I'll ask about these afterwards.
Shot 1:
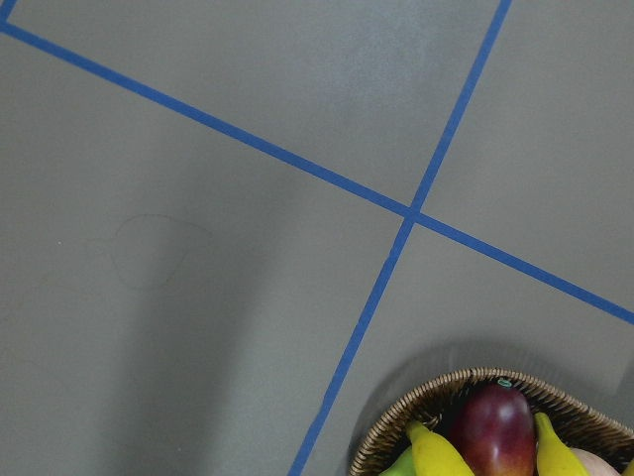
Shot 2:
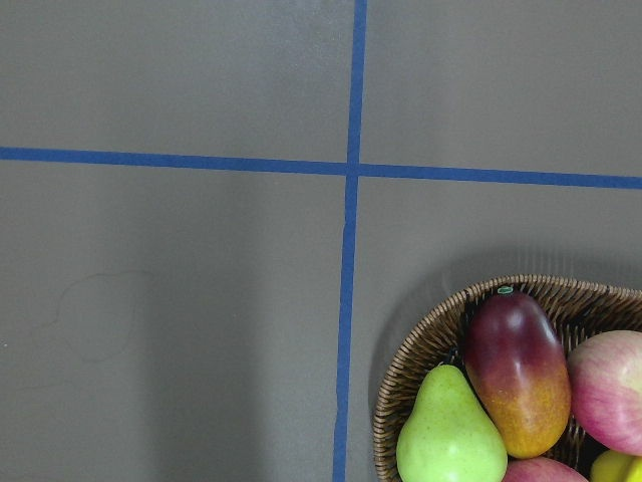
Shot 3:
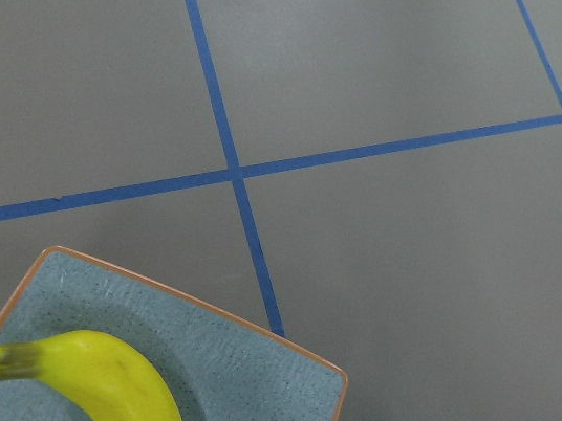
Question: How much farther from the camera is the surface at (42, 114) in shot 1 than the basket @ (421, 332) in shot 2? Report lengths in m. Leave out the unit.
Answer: 0.060

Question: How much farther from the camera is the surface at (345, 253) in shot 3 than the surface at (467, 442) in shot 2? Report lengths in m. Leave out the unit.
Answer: 0.112

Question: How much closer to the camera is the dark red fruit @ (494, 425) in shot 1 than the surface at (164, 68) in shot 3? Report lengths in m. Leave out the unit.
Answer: 0.058

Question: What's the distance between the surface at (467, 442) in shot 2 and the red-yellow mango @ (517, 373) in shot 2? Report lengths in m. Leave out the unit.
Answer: 0.056

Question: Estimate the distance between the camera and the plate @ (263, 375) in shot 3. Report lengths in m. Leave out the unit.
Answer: 0.312

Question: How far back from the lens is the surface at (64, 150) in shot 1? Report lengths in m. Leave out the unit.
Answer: 0.395

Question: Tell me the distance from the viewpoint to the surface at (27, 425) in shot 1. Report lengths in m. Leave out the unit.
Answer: 0.385

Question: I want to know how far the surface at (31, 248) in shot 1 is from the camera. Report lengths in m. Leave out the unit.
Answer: 0.390

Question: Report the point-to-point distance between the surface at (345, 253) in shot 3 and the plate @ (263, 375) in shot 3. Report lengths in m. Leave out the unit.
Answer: 0.140

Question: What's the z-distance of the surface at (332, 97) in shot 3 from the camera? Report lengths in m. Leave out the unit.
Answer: 0.450

